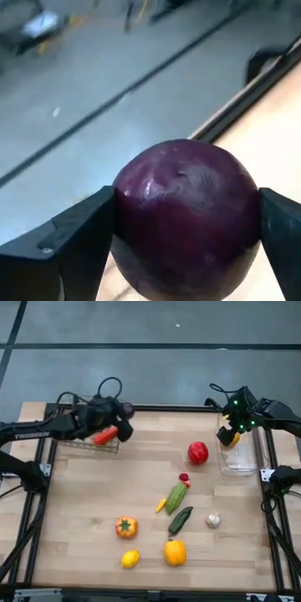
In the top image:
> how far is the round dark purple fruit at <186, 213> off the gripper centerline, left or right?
Left by 0.1 inches
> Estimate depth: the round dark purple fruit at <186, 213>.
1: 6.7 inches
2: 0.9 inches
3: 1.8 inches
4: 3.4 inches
4
